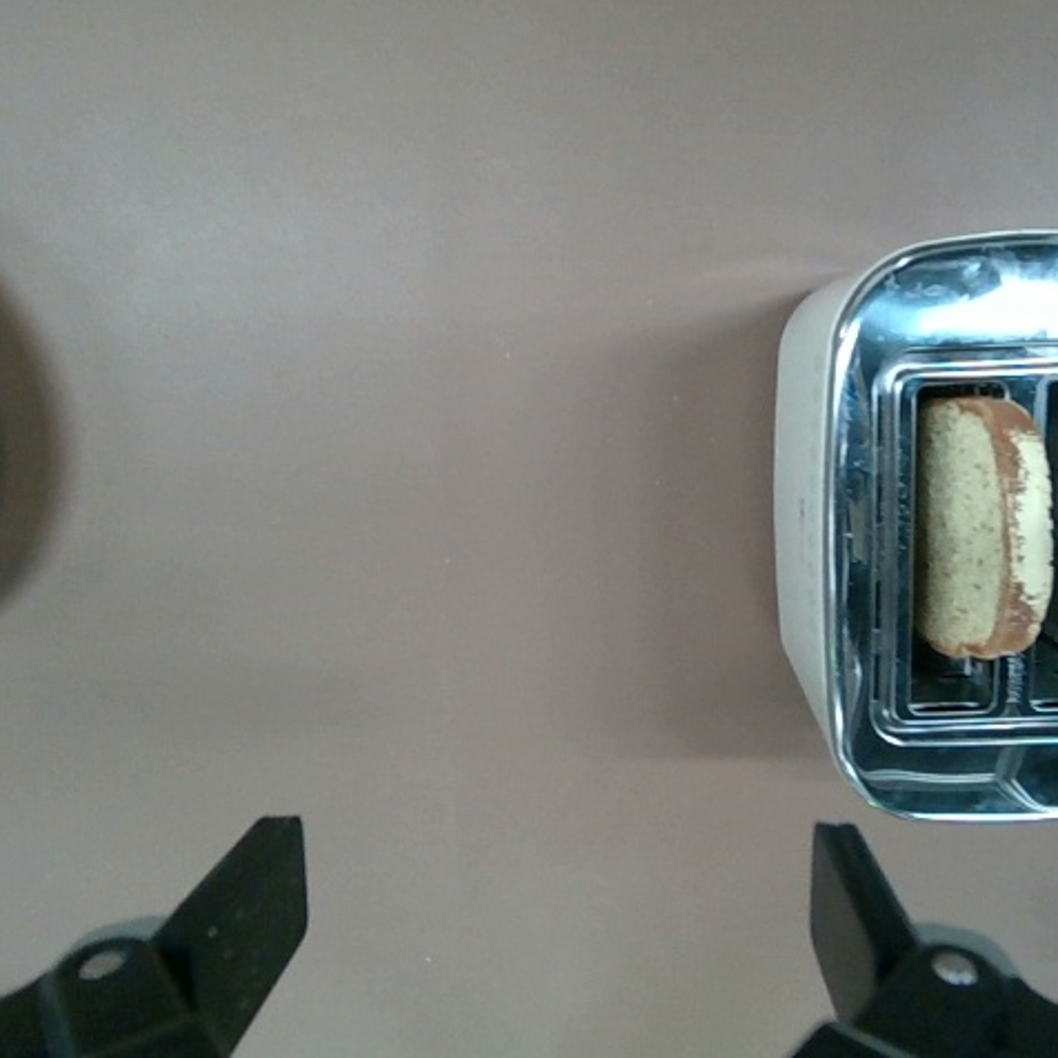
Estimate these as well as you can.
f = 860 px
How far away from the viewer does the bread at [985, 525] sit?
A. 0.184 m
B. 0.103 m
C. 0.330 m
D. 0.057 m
C.
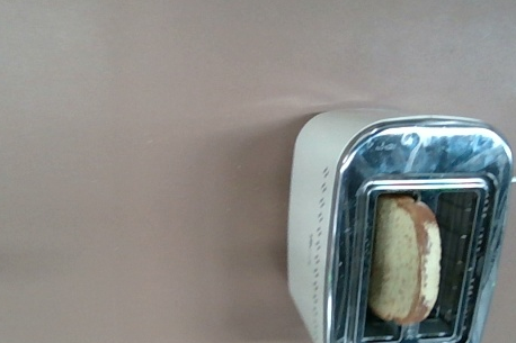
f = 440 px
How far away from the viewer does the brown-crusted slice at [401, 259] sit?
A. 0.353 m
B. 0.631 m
A.
